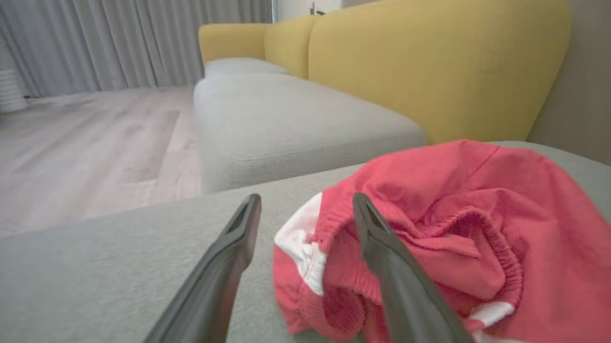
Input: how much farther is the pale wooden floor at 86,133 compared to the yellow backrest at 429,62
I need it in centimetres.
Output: 86 centimeters, approximately.
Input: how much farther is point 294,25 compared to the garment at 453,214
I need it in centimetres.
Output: 141 centimeters, approximately.
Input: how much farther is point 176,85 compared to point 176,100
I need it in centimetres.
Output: 73 centimeters, approximately.
